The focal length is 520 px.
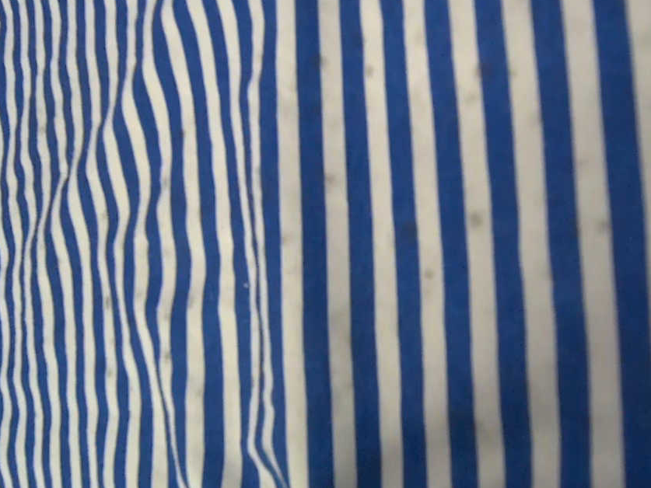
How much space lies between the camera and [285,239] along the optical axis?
0.383 ft

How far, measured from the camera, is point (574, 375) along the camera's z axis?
83 millimetres

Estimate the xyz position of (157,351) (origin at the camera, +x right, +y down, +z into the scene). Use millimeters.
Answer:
(-45, 27, 139)

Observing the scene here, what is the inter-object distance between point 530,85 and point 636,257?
32 mm

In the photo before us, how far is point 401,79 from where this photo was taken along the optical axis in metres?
0.105

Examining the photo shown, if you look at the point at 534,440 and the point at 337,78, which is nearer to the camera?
the point at 534,440

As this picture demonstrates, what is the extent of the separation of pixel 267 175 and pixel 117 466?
8.7cm

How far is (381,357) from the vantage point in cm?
10.4

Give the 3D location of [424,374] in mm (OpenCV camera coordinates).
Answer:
(19, 24, 98)

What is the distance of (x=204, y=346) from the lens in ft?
0.425

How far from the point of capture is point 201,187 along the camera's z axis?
0.434 feet

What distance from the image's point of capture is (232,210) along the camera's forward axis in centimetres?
12.6

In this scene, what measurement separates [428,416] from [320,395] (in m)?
0.025

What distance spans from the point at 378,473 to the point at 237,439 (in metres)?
0.037

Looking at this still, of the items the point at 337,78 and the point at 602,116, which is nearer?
the point at 602,116

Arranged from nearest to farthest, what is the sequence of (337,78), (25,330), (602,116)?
(602,116) → (337,78) → (25,330)

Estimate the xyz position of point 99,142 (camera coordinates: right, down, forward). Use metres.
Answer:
(-0.065, -0.027, 0.156)

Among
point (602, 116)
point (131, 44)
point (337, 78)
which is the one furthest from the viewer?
point (131, 44)

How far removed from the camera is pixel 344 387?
0.107 metres

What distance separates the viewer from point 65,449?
0.505 feet

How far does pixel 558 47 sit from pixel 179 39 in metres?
0.093

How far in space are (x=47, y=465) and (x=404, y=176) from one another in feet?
0.451

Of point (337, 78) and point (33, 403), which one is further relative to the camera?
point (33, 403)
